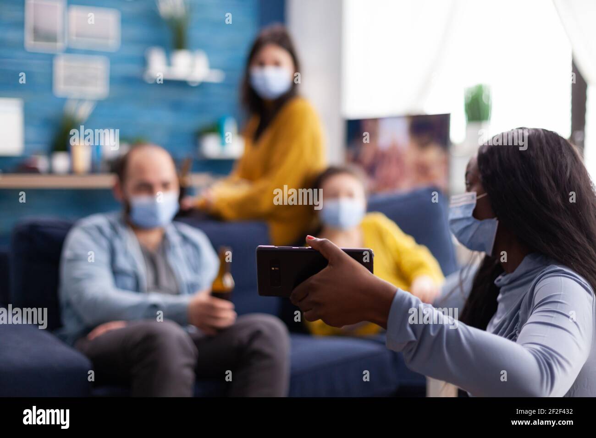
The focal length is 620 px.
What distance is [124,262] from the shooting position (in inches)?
68.2

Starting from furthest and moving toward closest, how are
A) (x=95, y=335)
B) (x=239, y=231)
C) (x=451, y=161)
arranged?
(x=451, y=161), (x=239, y=231), (x=95, y=335)

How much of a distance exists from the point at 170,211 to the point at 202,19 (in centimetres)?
300

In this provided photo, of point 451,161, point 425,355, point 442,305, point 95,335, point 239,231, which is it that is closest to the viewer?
point 425,355

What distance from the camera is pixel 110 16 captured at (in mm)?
4172

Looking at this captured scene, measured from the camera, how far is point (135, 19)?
4273mm

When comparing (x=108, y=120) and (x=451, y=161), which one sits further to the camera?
(x=108, y=120)

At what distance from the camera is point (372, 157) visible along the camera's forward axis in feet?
11.2

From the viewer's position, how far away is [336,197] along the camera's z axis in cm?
204

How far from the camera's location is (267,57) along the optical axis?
2326mm

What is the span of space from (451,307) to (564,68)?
1.69 meters

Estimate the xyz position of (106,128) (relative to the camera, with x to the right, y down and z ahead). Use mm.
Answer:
(-1320, -624, 4273)

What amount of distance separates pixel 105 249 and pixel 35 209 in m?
2.67

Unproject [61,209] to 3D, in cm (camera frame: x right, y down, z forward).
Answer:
(-158, -7, 413)

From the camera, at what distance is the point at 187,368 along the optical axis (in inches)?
59.7

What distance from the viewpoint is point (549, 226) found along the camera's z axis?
91cm

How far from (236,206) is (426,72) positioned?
1.76 meters

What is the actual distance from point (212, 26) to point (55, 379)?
3654 mm

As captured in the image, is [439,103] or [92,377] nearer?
[92,377]

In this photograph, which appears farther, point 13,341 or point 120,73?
point 120,73

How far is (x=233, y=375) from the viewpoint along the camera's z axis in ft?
5.39

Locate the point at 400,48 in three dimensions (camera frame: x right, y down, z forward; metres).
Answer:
(0.60, -1.00, 3.64)

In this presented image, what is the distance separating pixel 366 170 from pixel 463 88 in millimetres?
715
